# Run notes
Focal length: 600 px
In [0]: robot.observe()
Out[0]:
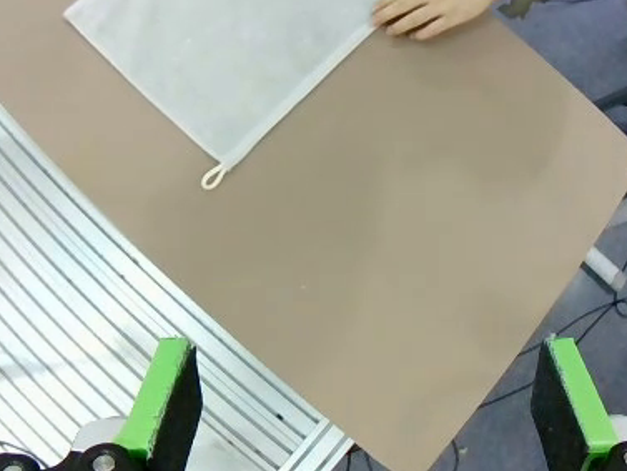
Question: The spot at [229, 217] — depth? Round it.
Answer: About 75 cm.

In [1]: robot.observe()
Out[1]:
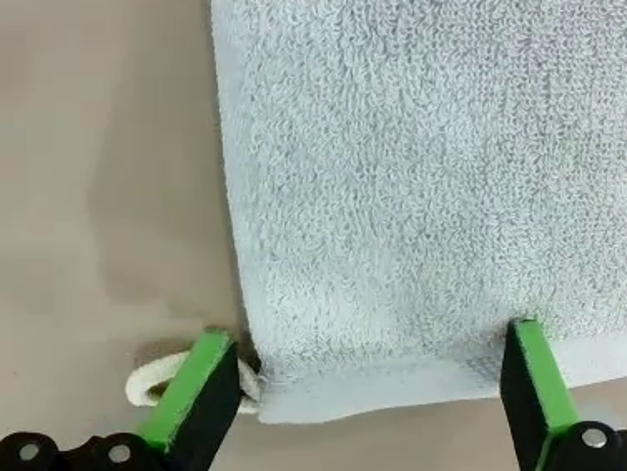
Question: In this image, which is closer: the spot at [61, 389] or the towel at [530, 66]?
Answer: The towel at [530, 66].

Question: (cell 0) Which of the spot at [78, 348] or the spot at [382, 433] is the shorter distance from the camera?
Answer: The spot at [382, 433].

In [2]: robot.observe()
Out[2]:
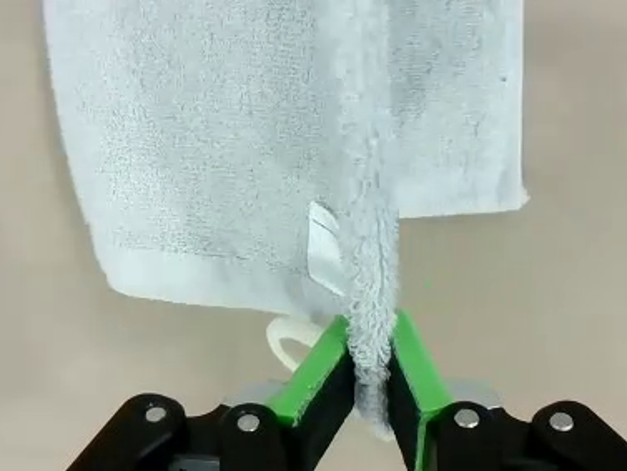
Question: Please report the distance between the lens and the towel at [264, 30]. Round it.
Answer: About 19 cm.

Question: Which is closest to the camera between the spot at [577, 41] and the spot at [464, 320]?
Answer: The spot at [577, 41].

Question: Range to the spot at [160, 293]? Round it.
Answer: About 24 cm.

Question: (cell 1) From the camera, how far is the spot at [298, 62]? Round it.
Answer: About 12 cm.

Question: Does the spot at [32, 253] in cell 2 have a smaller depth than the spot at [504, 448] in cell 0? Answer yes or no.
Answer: Yes.

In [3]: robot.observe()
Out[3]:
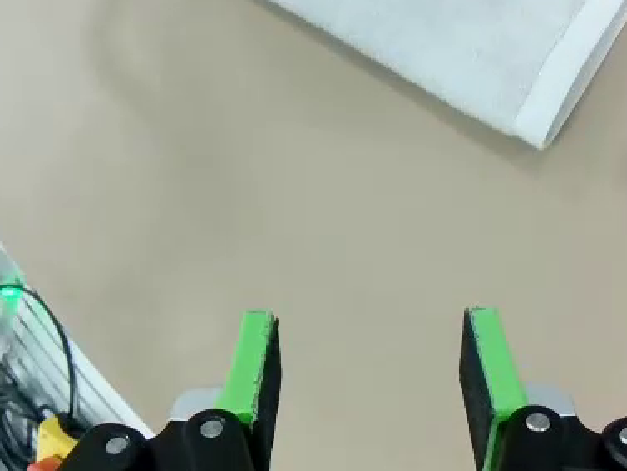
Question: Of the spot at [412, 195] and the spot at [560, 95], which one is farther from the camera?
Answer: The spot at [412, 195].

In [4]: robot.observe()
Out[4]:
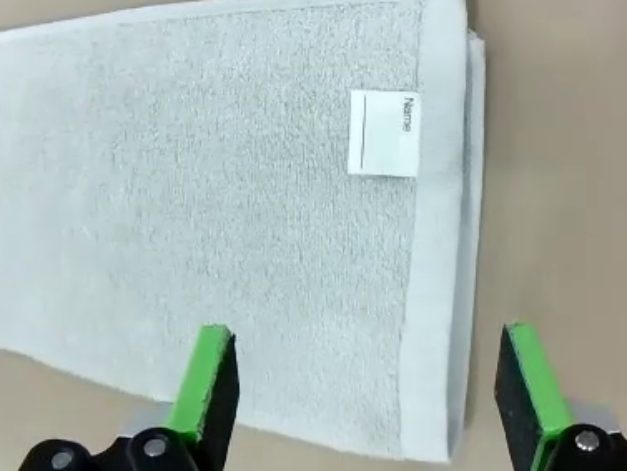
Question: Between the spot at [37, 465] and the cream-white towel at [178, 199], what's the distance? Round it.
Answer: About 18 cm.

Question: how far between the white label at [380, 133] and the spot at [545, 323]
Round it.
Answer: About 9 cm.

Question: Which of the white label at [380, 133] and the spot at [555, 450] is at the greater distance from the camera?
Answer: The white label at [380, 133].

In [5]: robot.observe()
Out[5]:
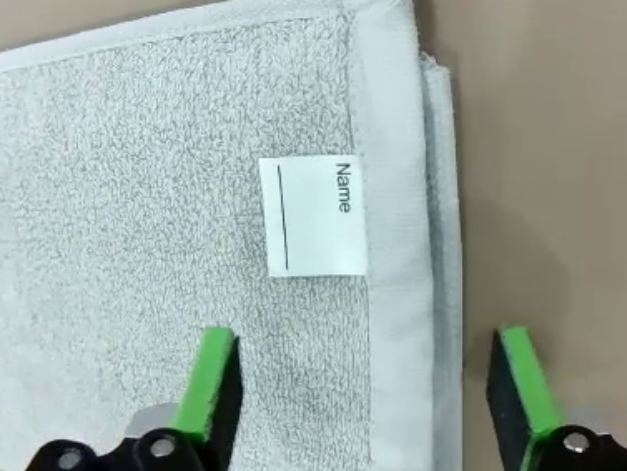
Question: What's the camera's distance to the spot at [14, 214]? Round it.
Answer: About 21 cm.

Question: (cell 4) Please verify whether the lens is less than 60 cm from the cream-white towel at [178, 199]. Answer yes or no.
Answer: Yes.

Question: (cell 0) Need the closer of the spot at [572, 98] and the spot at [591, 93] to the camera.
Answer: The spot at [572, 98].

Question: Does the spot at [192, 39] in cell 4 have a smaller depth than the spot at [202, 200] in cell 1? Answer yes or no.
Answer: No.

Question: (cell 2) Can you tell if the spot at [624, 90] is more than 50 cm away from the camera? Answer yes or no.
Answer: No.

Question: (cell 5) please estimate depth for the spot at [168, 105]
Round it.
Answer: About 17 cm.

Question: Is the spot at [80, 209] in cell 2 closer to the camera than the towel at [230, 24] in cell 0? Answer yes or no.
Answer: Yes.

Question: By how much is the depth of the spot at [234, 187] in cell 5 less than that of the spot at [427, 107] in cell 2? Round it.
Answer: 5 cm.

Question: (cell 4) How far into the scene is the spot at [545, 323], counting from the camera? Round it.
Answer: About 21 cm.

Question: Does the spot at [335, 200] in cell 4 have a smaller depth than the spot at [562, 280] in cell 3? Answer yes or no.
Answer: Yes.

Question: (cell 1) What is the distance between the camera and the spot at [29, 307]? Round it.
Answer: About 14 cm.

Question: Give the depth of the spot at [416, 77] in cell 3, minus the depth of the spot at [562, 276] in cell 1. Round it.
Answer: 19 cm.

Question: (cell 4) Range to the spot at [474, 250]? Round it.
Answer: About 22 cm.

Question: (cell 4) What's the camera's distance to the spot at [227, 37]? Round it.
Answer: About 24 cm.

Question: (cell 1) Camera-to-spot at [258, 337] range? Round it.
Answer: About 15 cm.

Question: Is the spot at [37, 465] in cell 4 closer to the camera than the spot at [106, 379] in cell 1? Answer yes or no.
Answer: Yes.

